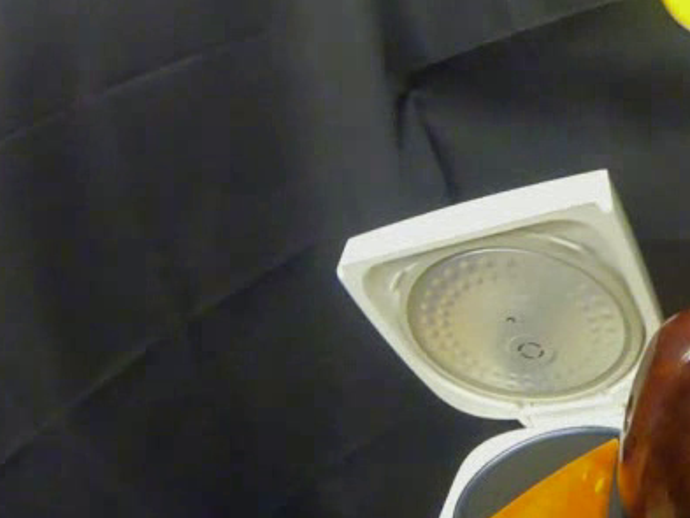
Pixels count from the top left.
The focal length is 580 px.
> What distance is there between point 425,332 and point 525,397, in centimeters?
11.4 cm
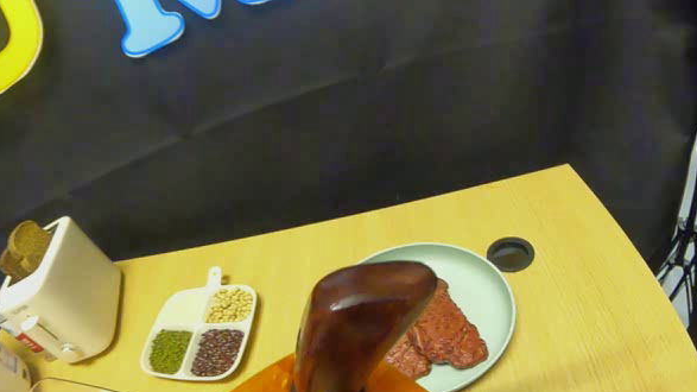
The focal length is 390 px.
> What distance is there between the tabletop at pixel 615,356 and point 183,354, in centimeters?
46.1 cm
